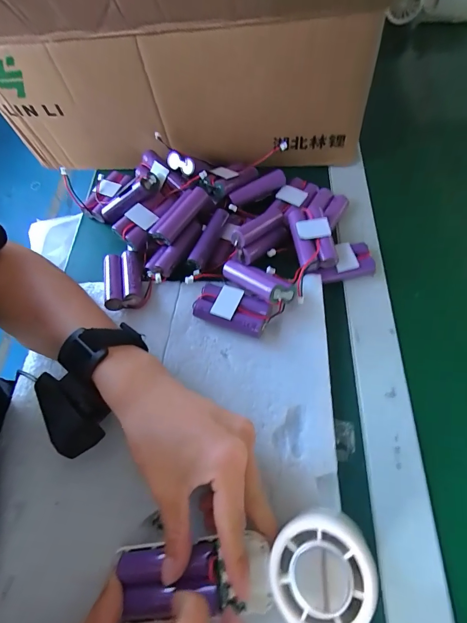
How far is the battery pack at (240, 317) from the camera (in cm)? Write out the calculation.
Edge pixels: (197, 297), (264, 326)
Real size ≈ 6.7 cm
Apparent size = √((264 − 197)² + (326 − 297)²) = 73 px
Focal length ≈ 340 px
Depth = focal length × real size ÷ apparent size = 340 × 6.7 ÷ 73 = 31.2 cm
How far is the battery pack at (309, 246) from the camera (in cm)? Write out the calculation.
Edge pixels: (307, 209), (323, 267)
Real size ≈ 5.9 cm
Apparent size = √((323 − 307)² + (267 − 209)²) = 60 px
Depth = focal length × real size ÷ apparent size = 340 × 5.9 ÷ 60 = 33.4 cm
